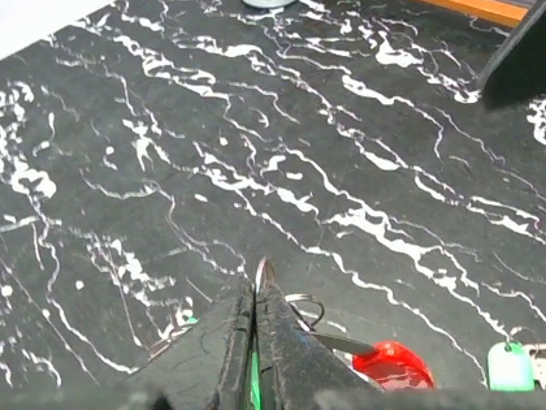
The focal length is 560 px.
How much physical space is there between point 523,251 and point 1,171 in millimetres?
384

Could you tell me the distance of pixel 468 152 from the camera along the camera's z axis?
0.41 m

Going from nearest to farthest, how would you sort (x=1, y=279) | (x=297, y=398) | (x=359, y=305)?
(x=297, y=398) < (x=359, y=305) < (x=1, y=279)

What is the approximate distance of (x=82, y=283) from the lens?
1.186 ft

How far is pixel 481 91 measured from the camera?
0.627 feet

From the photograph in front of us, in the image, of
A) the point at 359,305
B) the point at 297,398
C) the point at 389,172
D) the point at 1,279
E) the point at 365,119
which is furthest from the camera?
the point at 365,119

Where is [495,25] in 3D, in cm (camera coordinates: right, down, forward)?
(20.2, -16.2, 51.6)

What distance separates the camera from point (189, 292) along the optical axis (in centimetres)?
35.0

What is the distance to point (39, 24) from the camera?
566 millimetres

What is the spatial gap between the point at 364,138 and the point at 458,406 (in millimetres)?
407

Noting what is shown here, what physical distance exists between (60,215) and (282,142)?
17.3 cm

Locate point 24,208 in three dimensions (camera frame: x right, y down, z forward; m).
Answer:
(-0.183, 0.003, 0.408)

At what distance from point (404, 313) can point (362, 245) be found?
0.179 feet

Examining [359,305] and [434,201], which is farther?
[434,201]

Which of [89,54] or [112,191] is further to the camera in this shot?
[89,54]

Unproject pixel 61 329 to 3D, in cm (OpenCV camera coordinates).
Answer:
(-13.0, 7.7, 34.0)

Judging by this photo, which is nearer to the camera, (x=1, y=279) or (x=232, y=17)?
(x=1, y=279)

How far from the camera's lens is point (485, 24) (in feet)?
1.70

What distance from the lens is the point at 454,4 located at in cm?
50.6

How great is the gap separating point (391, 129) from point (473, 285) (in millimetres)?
146

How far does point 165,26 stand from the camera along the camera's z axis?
1.828 feet

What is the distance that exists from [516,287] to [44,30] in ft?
1.63

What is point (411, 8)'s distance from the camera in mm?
544
